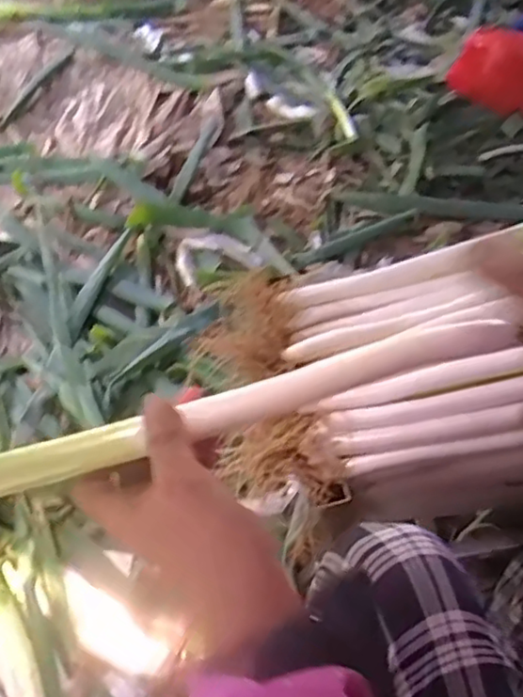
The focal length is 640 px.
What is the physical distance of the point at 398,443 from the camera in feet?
1.975

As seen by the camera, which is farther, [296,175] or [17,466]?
[296,175]

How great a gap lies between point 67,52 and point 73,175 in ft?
1.354

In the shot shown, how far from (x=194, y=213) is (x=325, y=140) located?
371mm

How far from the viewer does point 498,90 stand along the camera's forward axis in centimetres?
143.3

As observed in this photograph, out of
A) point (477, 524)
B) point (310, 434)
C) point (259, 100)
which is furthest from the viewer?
point (259, 100)

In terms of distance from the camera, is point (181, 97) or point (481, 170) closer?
point (481, 170)

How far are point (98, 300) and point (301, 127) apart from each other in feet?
2.023

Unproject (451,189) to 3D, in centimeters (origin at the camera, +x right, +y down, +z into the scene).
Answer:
(38.0, -31.5, 132.8)

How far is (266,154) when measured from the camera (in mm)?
1407

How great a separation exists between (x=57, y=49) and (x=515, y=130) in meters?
1.046

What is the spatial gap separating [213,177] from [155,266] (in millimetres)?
279

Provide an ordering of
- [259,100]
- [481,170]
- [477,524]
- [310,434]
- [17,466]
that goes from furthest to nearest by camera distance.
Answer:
[259,100]
[481,170]
[477,524]
[310,434]
[17,466]

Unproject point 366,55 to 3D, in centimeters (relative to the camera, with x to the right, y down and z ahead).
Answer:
(24.7, -68.4, 159.0)

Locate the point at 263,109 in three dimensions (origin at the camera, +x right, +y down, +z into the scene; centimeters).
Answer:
(0.5, -54.0, 152.8)

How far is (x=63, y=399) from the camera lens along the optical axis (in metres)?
0.999

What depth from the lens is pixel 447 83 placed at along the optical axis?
56.76 inches

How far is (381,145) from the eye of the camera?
136.0 cm

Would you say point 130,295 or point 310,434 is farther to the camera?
point 130,295

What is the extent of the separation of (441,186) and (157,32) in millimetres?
844

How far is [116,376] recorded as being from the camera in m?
1.032

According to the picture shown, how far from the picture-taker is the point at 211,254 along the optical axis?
3.949ft

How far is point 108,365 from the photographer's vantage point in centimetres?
104.5
